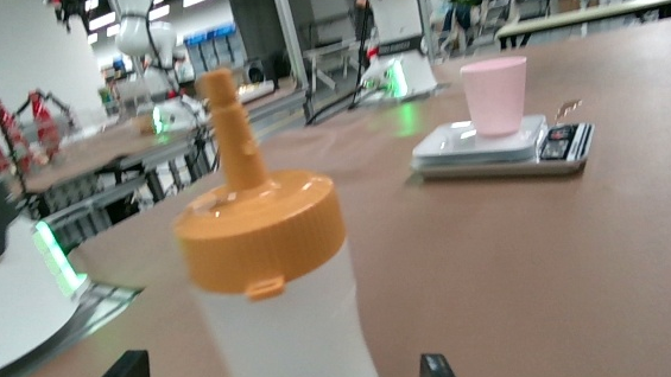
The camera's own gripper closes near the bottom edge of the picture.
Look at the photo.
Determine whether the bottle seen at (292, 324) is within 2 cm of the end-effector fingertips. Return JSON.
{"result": false}
